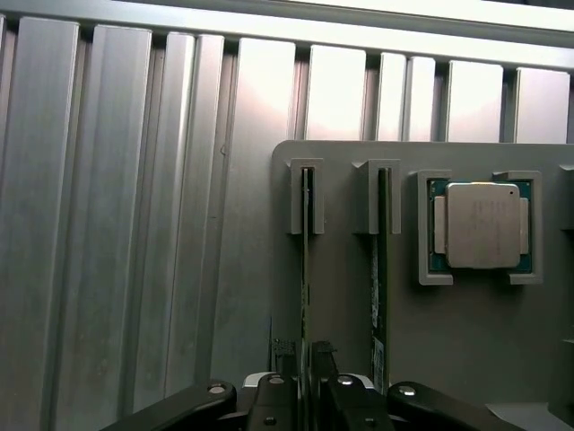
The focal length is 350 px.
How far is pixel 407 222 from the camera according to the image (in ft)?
0.607

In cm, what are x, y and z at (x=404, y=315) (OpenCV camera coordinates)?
(6.2, 5.0, 18.5)

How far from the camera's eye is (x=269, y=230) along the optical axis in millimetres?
190

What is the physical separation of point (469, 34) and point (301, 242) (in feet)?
0.508

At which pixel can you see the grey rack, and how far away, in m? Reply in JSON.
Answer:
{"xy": [346, 288], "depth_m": 0.184}

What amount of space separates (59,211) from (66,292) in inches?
1.70

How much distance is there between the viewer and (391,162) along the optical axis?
0.541 ft

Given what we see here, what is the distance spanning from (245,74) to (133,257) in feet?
0.383

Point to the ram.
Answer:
(307, 242)

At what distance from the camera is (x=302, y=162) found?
16.5 centimetres

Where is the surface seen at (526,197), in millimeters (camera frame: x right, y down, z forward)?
(123, -11, 179)

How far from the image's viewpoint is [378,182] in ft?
0.539

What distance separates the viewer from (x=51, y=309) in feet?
0.609

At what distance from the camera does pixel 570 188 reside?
0.620ft

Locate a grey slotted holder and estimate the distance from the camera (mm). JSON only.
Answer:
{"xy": [474, 341], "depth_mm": 187}

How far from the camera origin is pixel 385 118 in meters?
0.197

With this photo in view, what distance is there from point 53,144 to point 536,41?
27.9cm
